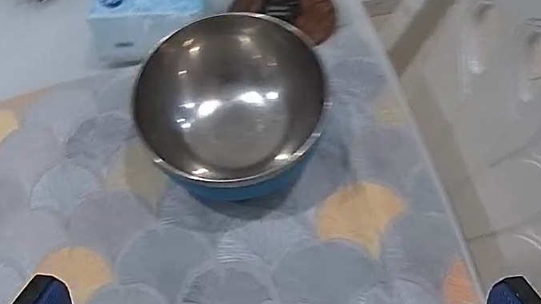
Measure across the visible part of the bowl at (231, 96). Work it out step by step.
True size ≈ 11.6 cm
Opposite edges: (132, 106), (326, 106)
Apparent size = 326 - 132 = 194 px
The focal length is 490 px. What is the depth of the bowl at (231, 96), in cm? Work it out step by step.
Depth = focal length · true size / apparent size = 490 · 11.6 / 194 = 29.3 cm
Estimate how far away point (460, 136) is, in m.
0.390
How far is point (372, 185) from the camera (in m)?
0.313
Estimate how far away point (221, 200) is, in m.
0.314
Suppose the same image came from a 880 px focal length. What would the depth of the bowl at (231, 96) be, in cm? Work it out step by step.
Depth = focal length · true size / apparent size = 880 · 11.6 / 194 = 52.6 cm
